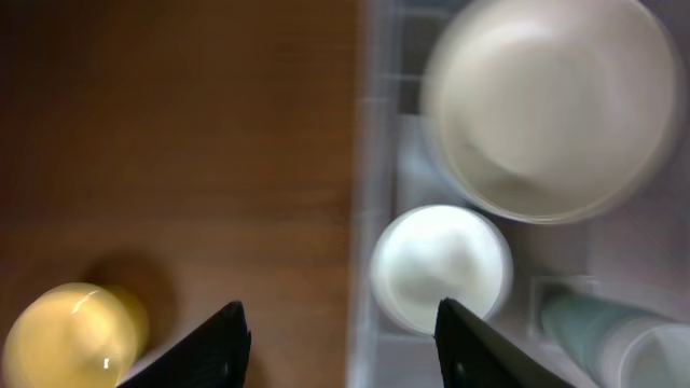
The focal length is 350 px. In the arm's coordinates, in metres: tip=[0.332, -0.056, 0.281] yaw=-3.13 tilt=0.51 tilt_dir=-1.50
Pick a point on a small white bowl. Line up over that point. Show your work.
Small white bowl: pixel (442, 252)
Where the gripper would land: (353, 239)
Error right in the image ≈ 0.096 m
Error up in the image ≈ -0.013 m
Image right, in the arm's axes = (cos(yaw), sin(yaw)) = (cos(-3.13), sin(-3.13)) = (-1.000, -0.012)
Image up, in the arm's axes = (-sin(yaw), cos(yaw)) = (0.012, -1.000)
Move = error right · image right + error up · image up = 0.096 · (-1.000, -0.012) + (-0.013) · (0.012, -1.000) = (-0.096, 0.012) m
New position = tip + move = (0.332, -0.056) + (-0.096, 0.012) = (0.236, -0.044) m
Distance to move = √((-0.096)² + 0.012²) = 0.097 m
Lined up already (within 0.02 m)? 0.097 ≥ 0.02, so no
